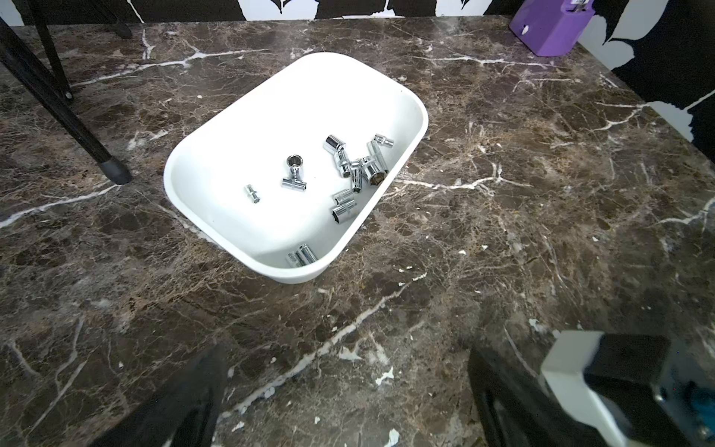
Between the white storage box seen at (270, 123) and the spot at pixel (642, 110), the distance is 63.7 cm.
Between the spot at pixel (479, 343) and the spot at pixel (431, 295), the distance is 5.6 cm.
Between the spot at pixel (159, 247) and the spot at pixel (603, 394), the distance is 31.9 cm.
